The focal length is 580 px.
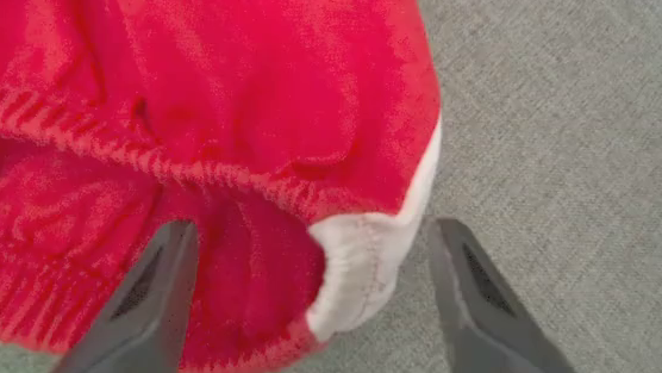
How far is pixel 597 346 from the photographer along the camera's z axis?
140 millimetres

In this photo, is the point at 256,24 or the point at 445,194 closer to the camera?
the point at 256,24

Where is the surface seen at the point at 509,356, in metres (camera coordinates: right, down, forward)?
(0.024, 0.023, 0.076)

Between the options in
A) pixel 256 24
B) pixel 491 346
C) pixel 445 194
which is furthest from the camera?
pixel 445 194

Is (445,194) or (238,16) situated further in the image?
(445,194)

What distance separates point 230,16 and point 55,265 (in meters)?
0.061

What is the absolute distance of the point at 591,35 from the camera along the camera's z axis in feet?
0.559

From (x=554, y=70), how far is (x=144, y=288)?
128mm

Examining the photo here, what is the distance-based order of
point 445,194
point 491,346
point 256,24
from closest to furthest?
point 491,346, point 256,24, point 445,194

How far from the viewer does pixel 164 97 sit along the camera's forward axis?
0.119 m

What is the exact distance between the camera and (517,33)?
0.165 metres

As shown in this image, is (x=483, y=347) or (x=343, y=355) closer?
(x=483, y=347)

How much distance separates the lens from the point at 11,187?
11.8 centimetres

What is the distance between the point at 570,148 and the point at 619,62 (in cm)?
3.5

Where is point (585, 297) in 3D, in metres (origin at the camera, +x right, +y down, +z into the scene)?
(0.064, 0.028, 0.145)

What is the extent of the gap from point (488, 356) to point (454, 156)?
77mm

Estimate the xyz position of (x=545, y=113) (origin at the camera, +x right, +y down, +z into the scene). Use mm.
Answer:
(60, -20, 160)

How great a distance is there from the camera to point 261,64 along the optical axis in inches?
4.61

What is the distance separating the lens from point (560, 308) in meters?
0.142

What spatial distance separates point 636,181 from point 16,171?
0.156m

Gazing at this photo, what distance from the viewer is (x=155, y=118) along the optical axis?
0.119 metres

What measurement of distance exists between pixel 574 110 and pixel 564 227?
0.115ft

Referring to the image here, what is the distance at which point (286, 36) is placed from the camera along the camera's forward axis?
116mm
